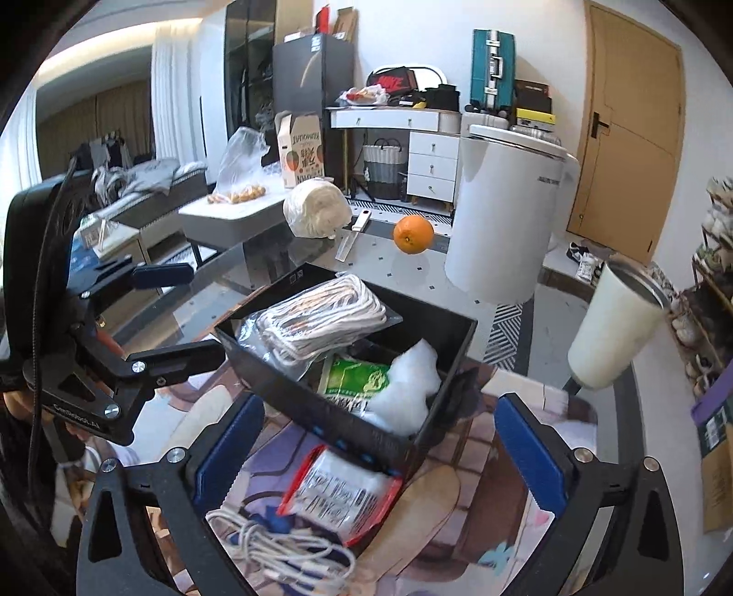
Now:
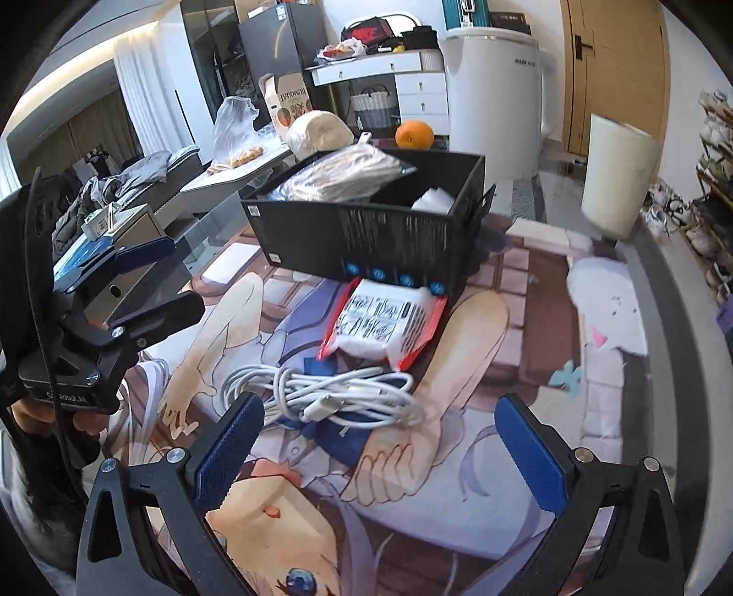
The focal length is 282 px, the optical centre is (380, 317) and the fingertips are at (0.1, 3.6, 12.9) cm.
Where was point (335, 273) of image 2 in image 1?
[302, 422]
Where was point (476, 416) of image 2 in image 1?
[407, 583]
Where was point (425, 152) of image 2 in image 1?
[414, 300]
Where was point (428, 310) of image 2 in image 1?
[381, 497]
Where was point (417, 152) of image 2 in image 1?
[406, 298]
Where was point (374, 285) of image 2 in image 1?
[335, 460]
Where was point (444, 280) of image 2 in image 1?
[402, 469]
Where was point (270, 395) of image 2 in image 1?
[234, 535]
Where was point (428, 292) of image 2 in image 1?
[384, 478]
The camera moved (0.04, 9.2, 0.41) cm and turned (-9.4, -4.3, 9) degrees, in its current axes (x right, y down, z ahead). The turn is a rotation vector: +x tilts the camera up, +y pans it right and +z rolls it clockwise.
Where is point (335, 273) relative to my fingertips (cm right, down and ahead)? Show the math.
Same point in image 1: (302, 422)
Lens distortion: too large to triangulate
Depth ~ 21.8 cm
Right of the camera = (x - centre x) * depth / focal length = (335 - 380) * 21.8 / 282 = -3.5 cm
Down from the camera = (y - centre y) * depth / focal length = (273 - 317) * 21.8 / 282 = -3.4 cm
From the fingertips = (right, down, depth) - fingertips = (-3.5, -3.4, 21.8) - (0.1, 3.6, 12.9) = (-3.6, -7.0, 8.9) cm
Would the fingertips close on that exact spot? no
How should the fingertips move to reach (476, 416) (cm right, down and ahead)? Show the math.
Same point in image 1: (407, 583)
Lens distortion: too large to triangulate
Depth ~ 14.1 cm
Right of the camera ~ 5.2 cm
Down from the camera ~ 5.4 cm
From the fingertips = (right, down, depth) - fingertips = (5.2, 5.4, 14.1) - (0.1, 3.6, 12.9) = (5.1, 1.8, 1.2) cm
Would the fingertips close on that exact spot? no
